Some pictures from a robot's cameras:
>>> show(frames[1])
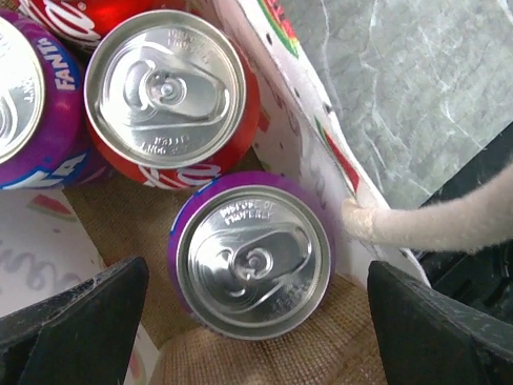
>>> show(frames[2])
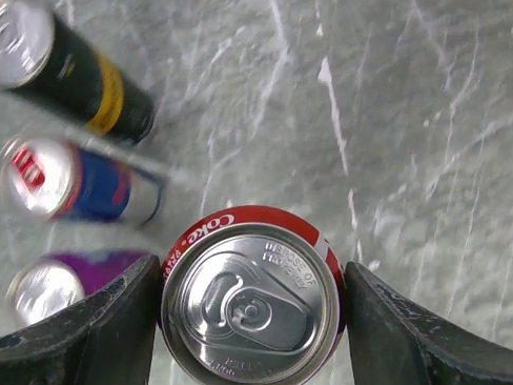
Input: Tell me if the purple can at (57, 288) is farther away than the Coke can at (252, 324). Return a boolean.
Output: true
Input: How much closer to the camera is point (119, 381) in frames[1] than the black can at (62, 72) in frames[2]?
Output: 116 millimeters
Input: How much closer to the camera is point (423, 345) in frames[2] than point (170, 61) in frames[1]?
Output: 67 millimeters
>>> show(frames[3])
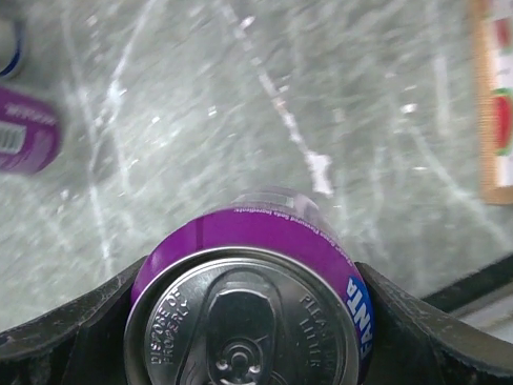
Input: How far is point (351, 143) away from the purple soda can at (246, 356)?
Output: 251 millimeters
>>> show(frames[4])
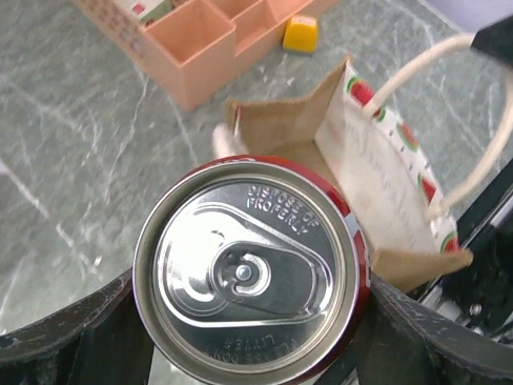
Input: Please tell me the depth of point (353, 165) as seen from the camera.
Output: 458 millimeters
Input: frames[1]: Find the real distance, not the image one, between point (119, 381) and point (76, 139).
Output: 85 millimeters
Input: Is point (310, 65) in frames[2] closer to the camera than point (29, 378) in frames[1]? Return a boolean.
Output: false
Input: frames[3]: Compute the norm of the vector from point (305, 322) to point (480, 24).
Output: 304 millimeters
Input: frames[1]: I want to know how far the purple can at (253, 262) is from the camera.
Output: 141 millimeters
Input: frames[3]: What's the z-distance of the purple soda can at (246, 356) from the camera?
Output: 91 millimeters
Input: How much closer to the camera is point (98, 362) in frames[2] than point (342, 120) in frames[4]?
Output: 350 millimeters
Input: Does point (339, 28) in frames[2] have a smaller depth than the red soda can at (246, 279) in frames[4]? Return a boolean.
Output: false
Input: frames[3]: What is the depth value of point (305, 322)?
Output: 93 millimeters
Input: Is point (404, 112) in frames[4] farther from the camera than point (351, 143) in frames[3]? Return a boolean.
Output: true
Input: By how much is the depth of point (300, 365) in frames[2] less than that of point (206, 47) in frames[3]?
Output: 212 millimeters
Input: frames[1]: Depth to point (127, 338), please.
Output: 130 millimeters
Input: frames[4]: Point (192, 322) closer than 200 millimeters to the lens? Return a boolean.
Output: true
